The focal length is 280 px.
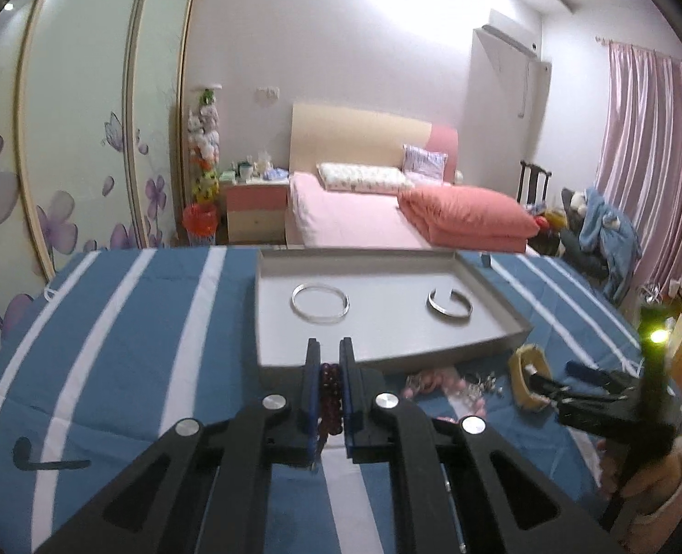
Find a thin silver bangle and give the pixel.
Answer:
(320,302)

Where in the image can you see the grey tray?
(492, 342)

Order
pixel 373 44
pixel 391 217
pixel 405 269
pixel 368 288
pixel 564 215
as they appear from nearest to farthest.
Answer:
pixel 368 288 → pixel 405 269 → pixel 391 217 → pixel 373 44 → pixel 564 215

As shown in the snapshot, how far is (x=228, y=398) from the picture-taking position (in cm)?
21.6

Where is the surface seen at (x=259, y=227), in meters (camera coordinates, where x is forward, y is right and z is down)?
(1.962, -0.589, -0.358)

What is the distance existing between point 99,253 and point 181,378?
14.05 inches

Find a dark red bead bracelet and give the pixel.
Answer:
(329, 399)

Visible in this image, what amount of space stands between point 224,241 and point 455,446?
2113 millimetres

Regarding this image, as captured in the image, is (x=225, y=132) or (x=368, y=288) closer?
(x=368, y=288)

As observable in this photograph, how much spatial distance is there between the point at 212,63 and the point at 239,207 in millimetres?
1197

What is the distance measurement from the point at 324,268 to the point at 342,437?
0.247m

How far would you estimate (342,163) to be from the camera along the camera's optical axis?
2.112 m

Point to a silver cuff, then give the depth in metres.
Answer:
(449, 304), 0.379 metres

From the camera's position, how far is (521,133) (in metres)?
2.320

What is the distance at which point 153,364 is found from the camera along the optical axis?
0.742 feet

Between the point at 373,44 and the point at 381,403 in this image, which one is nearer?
the point at 381,403

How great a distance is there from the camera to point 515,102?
6.940ft

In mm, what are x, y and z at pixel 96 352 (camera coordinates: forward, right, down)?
(214, -267, 84)

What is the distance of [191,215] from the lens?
171.3cm

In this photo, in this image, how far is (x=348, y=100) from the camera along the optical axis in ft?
6.263

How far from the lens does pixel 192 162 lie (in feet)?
5.735
